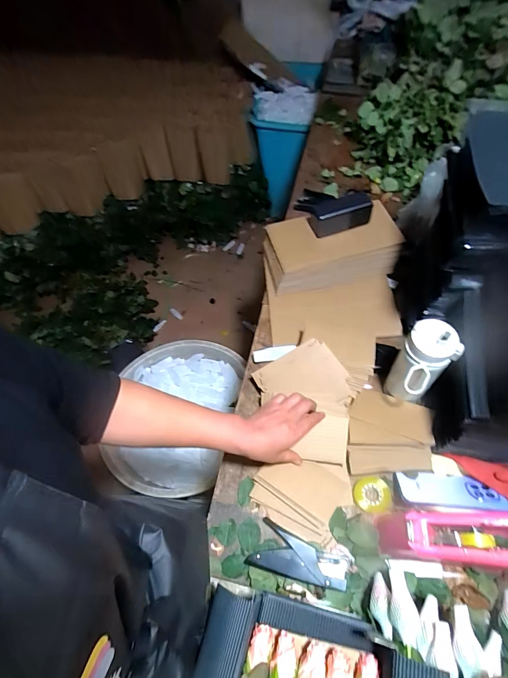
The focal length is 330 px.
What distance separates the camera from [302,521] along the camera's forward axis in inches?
19.95

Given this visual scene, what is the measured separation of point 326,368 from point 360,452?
6.34 inches

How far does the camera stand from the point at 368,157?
1028 mm

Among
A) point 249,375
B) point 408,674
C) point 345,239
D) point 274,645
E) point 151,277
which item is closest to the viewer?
point 408,674

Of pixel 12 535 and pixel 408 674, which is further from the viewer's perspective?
pixel 408 674

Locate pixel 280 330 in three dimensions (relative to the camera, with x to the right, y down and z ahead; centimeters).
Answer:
(6.3, -0.9, 72.9)

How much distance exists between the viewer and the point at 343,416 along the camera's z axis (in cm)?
56.8

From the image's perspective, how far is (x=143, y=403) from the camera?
1.448 feet

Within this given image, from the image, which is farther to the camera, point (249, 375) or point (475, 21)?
point (475, 21)

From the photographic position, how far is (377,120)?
96.8cm

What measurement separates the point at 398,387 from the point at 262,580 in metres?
0.398

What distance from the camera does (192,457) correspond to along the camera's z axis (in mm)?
1097

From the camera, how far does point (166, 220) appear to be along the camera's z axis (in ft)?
6.957

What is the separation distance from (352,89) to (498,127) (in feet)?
3.085

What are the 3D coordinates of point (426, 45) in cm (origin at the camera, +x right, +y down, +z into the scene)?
(48.7, -80.0, 101.5)

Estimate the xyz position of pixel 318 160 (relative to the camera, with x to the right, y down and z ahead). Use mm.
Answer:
(210, -539, 1112)

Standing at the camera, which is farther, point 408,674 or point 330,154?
point 330,154

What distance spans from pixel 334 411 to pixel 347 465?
3.77 inches

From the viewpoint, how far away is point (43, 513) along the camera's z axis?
204 millimetres

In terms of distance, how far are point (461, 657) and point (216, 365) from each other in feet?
3.411

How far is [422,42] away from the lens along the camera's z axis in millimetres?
1021

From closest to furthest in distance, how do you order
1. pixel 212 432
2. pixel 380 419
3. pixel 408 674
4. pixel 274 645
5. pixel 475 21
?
pixel 408 674 → pixel 274 645 → pixel 212 432 → pixel 380 419 → pixel 475 21
